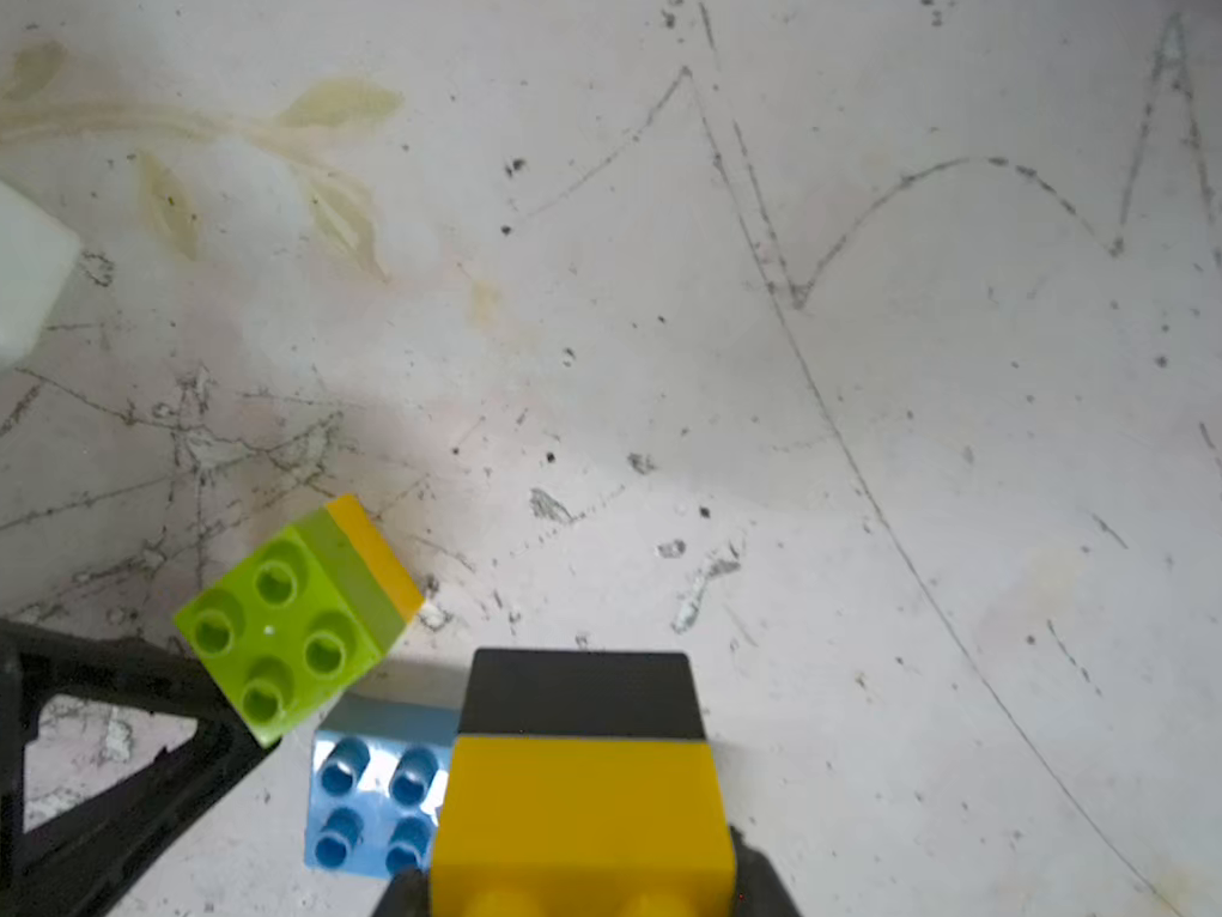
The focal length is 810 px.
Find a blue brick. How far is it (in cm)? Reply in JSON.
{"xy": [381, 744], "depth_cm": 18.4}
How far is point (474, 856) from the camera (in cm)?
8.3
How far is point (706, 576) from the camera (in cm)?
19.5
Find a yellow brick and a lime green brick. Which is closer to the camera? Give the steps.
Yellow brick: pixel (581, 848), depth ≈ 8.4 cm
Lime green brick: pixel (285, 633), depth ≈ 16.1 cm
Depths: 8.4 < 16.1
Closer to the camera: yellow brick
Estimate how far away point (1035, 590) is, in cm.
19.2
